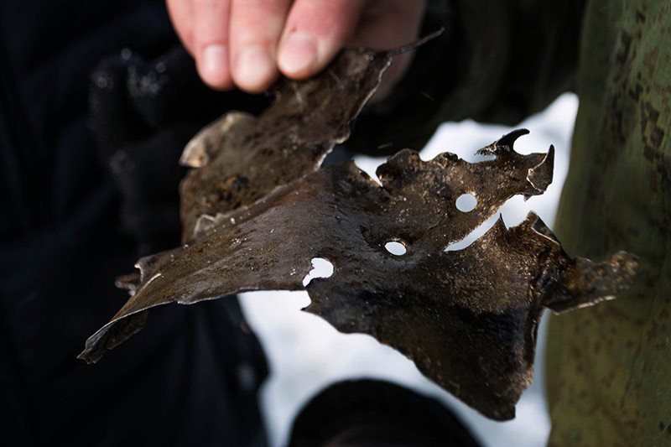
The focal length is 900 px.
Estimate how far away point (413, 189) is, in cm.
29.2
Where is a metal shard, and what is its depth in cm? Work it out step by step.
Position in the image: (356, 226)
Edges: (184, 193), (616, 293)
Size in pixels = √((616 - 184)² + (293 - 193)²) = 443 px
Real size ≈ 13.5 cm
Distance from the camera = focal length × real size / size in pixels = 900 × 13.5 / 443 = 27.4 cm
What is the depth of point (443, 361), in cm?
25.1
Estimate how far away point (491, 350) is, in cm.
25.6
